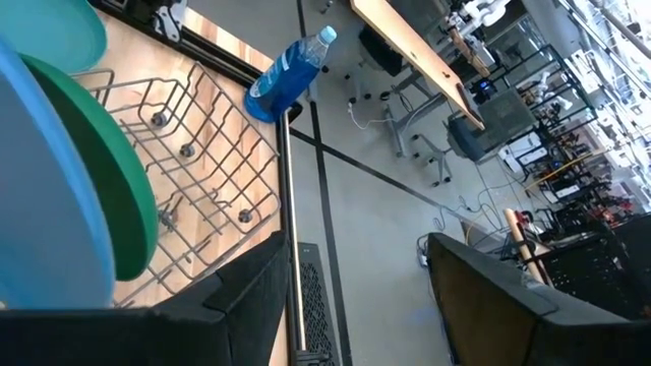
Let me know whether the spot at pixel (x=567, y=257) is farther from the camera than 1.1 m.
yes
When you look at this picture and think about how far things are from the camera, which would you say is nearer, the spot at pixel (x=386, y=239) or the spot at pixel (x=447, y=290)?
the spot at pixel (x=447, y=290)
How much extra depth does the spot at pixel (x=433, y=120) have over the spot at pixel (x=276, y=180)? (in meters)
3.24 m
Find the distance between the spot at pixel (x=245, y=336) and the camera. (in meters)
0.06 m
